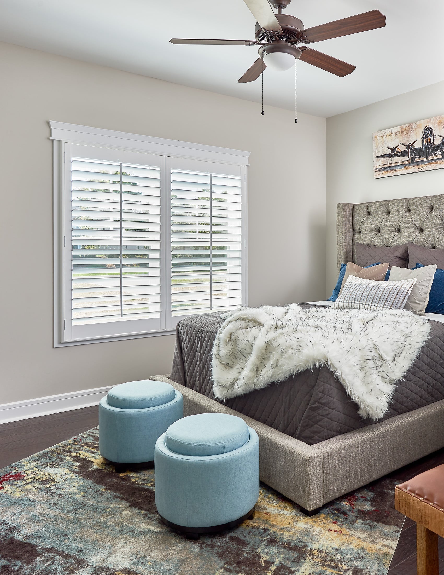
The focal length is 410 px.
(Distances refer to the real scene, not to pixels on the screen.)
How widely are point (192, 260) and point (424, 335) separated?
2.09 metres

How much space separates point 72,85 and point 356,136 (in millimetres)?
2803

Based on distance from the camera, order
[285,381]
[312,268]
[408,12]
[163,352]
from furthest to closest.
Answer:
[312,268], [163,352], [408,12], [285,381]

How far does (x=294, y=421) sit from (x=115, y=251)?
207 cm

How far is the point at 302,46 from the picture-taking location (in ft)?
8.00

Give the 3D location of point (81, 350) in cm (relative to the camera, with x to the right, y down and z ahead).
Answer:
(-111, 50, 328)

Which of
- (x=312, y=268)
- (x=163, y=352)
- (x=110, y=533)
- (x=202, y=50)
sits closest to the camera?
(x=110, y=533)

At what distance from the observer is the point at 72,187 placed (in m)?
3.17

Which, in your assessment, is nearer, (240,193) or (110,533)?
(110,533)

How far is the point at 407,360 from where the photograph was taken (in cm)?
215

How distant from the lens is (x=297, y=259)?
4.54 meters

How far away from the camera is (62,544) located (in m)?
1.60

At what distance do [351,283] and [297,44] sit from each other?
1.70m

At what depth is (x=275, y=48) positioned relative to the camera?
7.05 ft

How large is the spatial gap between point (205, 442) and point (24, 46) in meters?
3.00

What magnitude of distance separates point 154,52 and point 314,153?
220cm

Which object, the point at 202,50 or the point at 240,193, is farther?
the point at 240,193

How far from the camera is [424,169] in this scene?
3.71m

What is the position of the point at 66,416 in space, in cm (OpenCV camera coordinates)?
(-115, 95, 307)

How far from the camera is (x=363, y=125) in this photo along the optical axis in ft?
14.0

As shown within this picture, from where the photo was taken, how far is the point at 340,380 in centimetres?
183

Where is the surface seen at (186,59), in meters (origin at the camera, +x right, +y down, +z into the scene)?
(-0.27, -1.75, 3.17)
